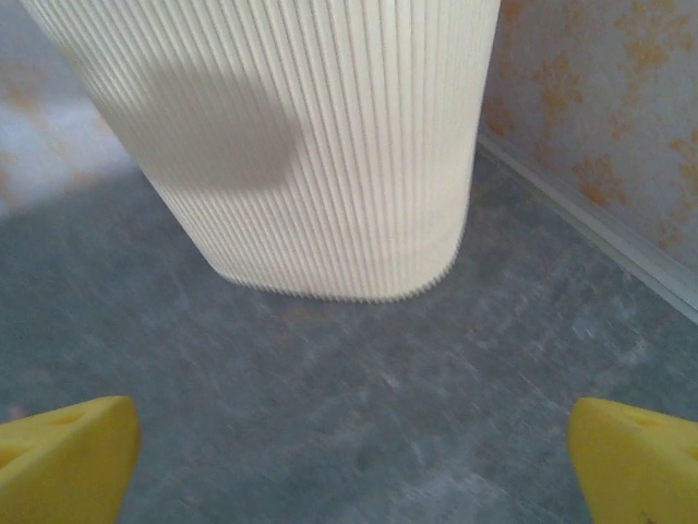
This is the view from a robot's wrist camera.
Relative to the camera, is the point at (86, 324) nearer than the point at (220, 218)? Answer yes or no.
No.
Let me know the depth of the point at (274, 99). [metres] Answer in a sentence.
Seen from the camera, the point at (274, 99) lies at a depth of 0.170 m.
How far is the point at (63, 301) away from the point at (274, 99) in metres? Answer in a sentence.
Taking depth into account, the point at (63, 301) and the point at (274, 99) are 0.261 m apart.
Depth to the point at (261, 471), please. [metres] Answer in a sentence.
The point at (261, 471) appears at a camera distance of 0.219 m.
Give me the range from the camera to the point at (71, 403). [metres] Answer in a sentence.
Seen from the camera, the point at (71, 403) lies at a depth of 0.262 m.
Determine whether the point at (63, 301) is positioned at a distance of less than 0.7 m from the camera. Answer yes or no.
Yes.
Need depth of the point at (444, 435) from the camera. [metres] Answer in a sentence.
The point at (444, 435) lies at roughly 0.217 m from the camera.
